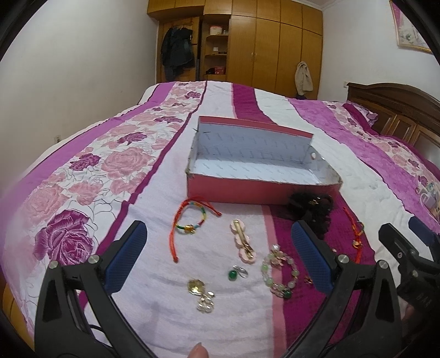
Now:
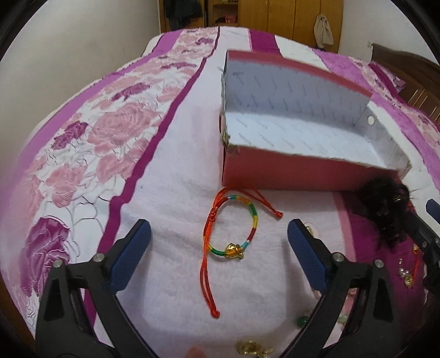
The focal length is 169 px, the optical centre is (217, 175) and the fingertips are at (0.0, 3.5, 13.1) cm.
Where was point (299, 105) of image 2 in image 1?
[252, 152]
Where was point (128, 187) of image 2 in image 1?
[132, 197]
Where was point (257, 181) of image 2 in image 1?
[208, 196]
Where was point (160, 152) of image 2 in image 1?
[152, 181]
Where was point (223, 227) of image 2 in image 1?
[185, 218]
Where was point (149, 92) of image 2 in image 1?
[146, 141]
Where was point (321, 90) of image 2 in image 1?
[268, 139]
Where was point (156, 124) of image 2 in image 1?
[151, 164]
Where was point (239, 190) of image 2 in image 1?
[197, 201]
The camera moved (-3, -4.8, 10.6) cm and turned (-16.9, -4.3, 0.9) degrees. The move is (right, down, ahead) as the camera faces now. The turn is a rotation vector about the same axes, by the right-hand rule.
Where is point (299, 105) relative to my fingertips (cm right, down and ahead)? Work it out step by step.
In image 1: (252, 152)
Lens distortion: too large to triangulate
Estimated depth ≈ 23.8 cm
Right of the camera ≈ 13.7 cm
Down from the camera ≈ -11.5 cm
Offset = (right, down, depth) - fingertips = (13.7, -11.5, 23.8) - (0.0, 3.5, 13.1) = (13.7, -15.0, 10.7) cm
Would the fingertips close on that exact spot? no
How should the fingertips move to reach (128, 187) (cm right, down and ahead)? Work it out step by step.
In image 1: (132, 197)
Lens distortion: large, but it has little effect on this depth
Without the rotation = (132, 197) rotated by (16.9, 4.3, -0.9) degrees = (147, 148)
Shift in y = 148 - 187 = -39 px
Pixels from centre = 148 - 175 = -27 px
Depth = (focal length * move down - pixels from centre * move ahead) / shift = (169 * (-4.8) - (-27) * 10.6) / (-39) = (-811.2 - (-286.2)) / (-39) = -525 / (-39) = 13.5 cm
Right of the camera ≈ -7.9 cm
Down from the camera ≈ 1.1 cm
Offset = (right, down, depth) - fingertips = (-7.9, 1.1, 13.5) - (0.0, 3.5, 13.1) = (-7.9, -2.4, 0.4) cm
Would the fingertips close on that exact spot? no
